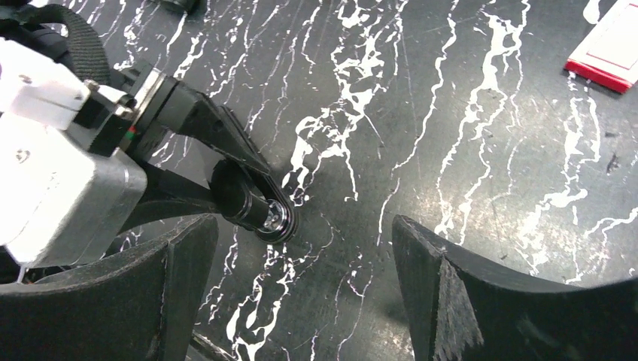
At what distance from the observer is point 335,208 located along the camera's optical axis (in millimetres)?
265

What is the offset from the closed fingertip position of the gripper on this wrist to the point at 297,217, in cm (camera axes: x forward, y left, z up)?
(12.6, 1.1, -1.1)

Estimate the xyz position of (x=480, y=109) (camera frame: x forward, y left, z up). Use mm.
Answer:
(240, -119, 55)

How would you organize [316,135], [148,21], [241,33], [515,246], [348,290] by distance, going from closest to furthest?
[515,246] < [348,290] < [316,135] < [241,33] < [148,21]

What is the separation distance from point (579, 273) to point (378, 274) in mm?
124

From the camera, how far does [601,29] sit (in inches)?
8.39

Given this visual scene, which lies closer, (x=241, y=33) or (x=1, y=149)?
(x=1, y=149)

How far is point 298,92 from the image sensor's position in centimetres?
30.7

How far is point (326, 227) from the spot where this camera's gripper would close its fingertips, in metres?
0.117

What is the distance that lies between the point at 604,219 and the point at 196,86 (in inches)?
14.74

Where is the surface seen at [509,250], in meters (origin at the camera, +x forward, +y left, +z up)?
(0.212, -0.125, -0.043)

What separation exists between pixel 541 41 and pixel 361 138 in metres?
0.147

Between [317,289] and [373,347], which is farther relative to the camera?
[317,289]

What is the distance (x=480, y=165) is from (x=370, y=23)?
16.1cm

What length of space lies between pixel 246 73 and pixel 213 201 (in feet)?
0.531

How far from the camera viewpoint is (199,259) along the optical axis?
128 mm

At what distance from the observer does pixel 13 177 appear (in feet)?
0.349

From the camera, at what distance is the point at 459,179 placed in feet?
0.769

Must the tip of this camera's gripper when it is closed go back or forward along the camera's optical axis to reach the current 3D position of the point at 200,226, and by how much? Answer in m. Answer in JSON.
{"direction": "back", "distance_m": 0.020}

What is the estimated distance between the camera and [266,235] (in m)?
0.274

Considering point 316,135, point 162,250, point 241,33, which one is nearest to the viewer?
point 162,250

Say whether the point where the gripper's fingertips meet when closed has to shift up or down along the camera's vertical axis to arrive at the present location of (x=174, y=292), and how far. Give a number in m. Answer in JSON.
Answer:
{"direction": "down", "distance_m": 0.018}

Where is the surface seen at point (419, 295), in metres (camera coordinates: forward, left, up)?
(0.110, -0.034, -0.038)

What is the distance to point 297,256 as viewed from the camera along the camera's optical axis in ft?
0.877

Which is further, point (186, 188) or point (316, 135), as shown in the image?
point (316, 135)

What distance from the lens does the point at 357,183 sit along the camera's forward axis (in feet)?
0.863

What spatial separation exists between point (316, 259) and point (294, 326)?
2.16 inches
